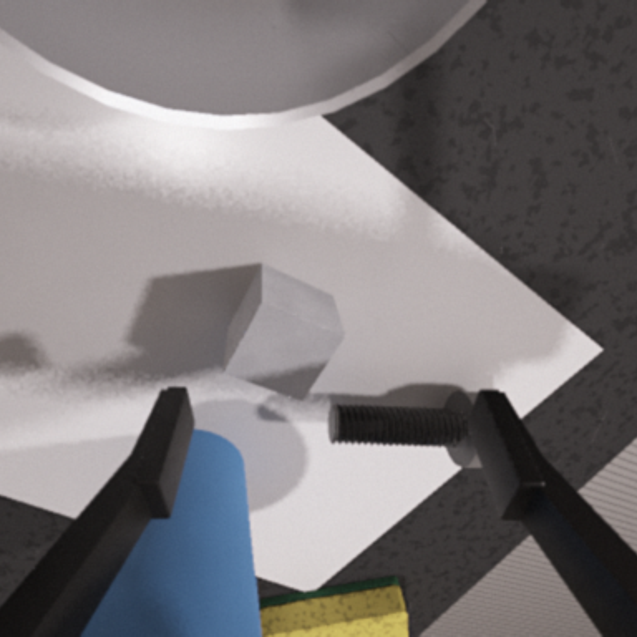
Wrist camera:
Estimate the straight-line distance from the gripper tips to the bolt. Roughly is fine. Tell me briefly.
Answer:
Approximately 3in.
Let me know the depth of the cup. Roughly is fine. Tell me briefly.
Answer:
Estimated at 6in.
Give the horizontal offset in the image from the fingertips to the cup. Roughly is fine. Tell me briefly.
Answer:
Looks like 2in left.
Relative to the gripper, is the sponge @ (337, 611) on the left? (Y/N)
Answer:
N
In which direction and by how much should the end effector translate sideways to align with pixel (493, 165)? Roughly is fine. Tell me briefly.
Answer:
Roughly 3in right for pixel (493, 165).
Quick check: fingertips to the block @ (282, 334), along the approach axis, how far? Roughly is fine. Tell me briefly.
Answer:
1in in the pointing direction.
